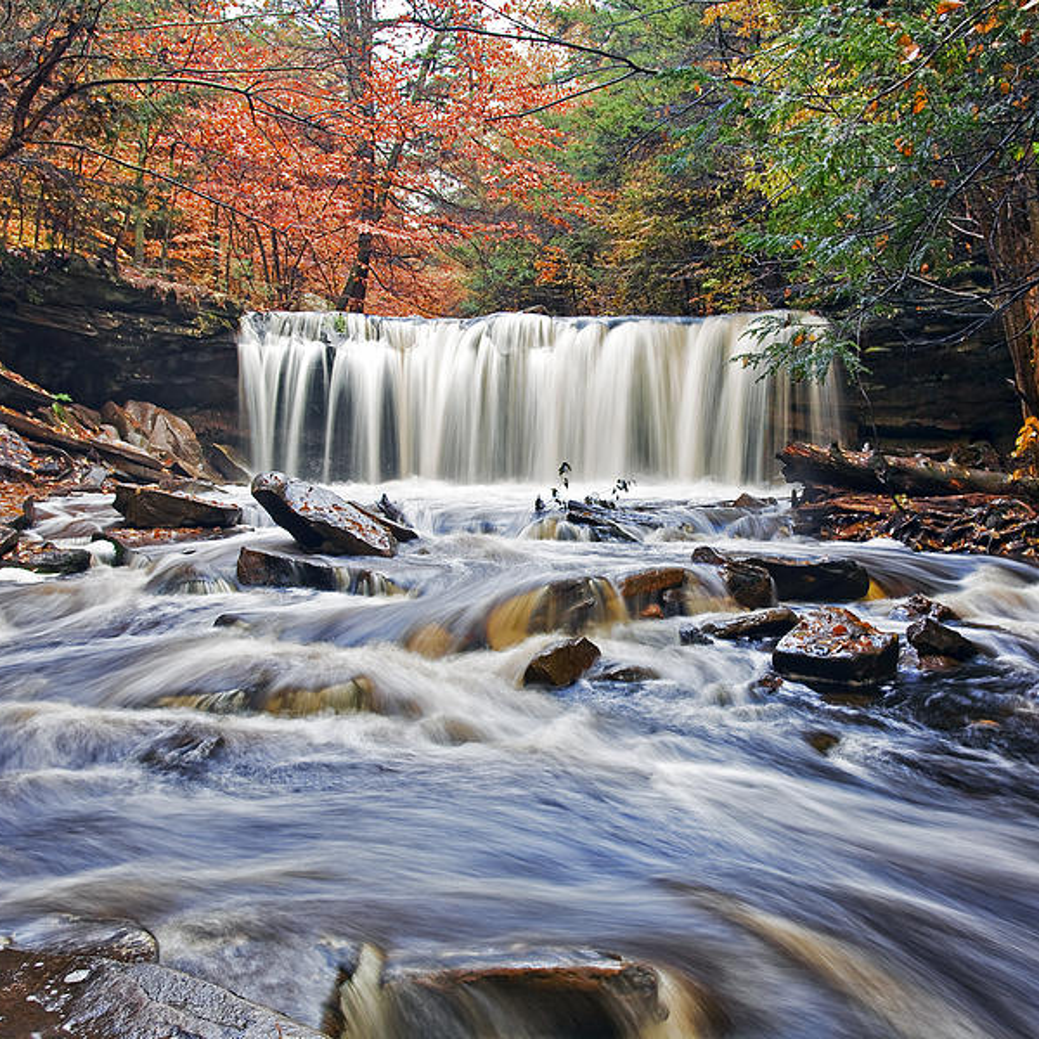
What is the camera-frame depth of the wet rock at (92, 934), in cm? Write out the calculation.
Edge pixels: (6, 935), (160, 949)
Actual size parallel to the image plane ~ 35.0 cm
Size in the image = sqrt((160 - 6)**2 + (949 - 935)**2) = 155 px
Focal length ~ 800 px
Depth = focal length * actual size / size in the image = 800 * 35.0 / 155 = 180.6 cm
